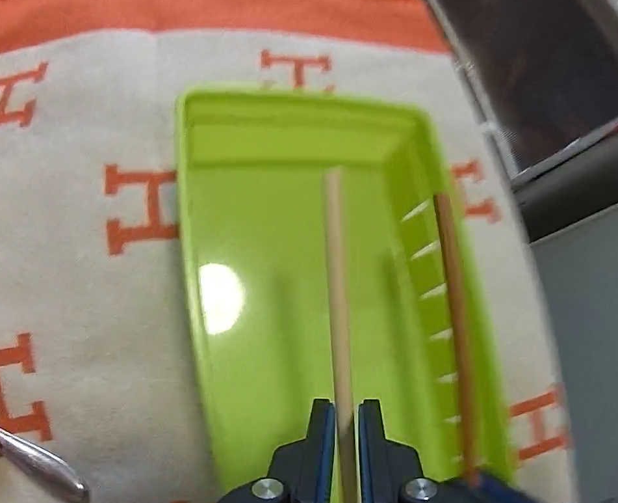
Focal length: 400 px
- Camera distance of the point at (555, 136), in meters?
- Approx. 0.507m.
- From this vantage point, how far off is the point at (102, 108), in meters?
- Approx. 0.174m.
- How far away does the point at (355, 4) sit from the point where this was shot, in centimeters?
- Approx. 26.3cm.
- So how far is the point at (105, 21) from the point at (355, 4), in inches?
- Approx. 7.0in.
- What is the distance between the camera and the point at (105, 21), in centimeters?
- Approx. 19.2cm.
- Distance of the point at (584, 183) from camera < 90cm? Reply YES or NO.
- YES.
